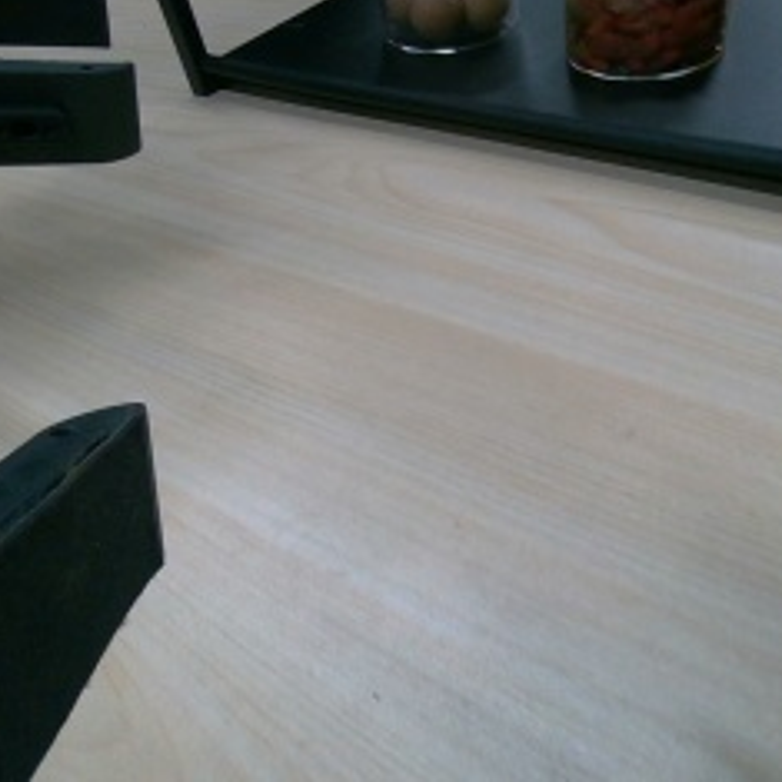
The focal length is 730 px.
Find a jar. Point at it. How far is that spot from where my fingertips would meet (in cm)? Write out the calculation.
Where the fingertips would meet: at (475, 425), depth ≈ 11.2 cm
Jar: at (640, 24), depth ≈ 26.7 cm
Forward = object depth − fingertip depth = 26.7 − 11.2 = 15.5 cm
Right of the fingertips ≈ 7.4 cm
Down from the fingertips ≈ -14.0 cm
Total distance = √(forward² + right² + down²) = √(15.5² + 7.4² + (-14.0)²) = 22.2 cm
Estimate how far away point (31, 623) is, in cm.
6.8
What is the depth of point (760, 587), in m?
0.14
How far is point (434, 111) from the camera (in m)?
0.28
